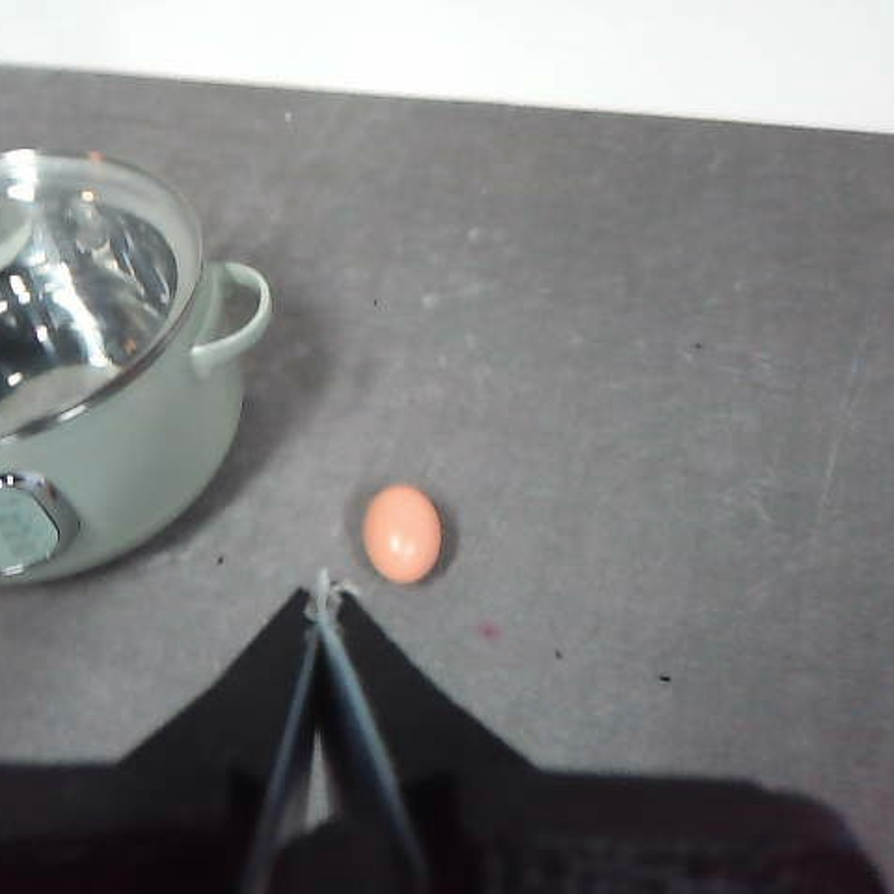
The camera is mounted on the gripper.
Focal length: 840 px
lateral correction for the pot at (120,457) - left
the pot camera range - 42.1 centimeters
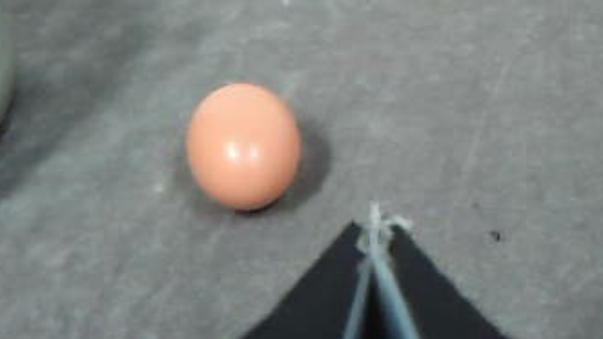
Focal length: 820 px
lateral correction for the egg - left
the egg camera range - 29.6 centimeters
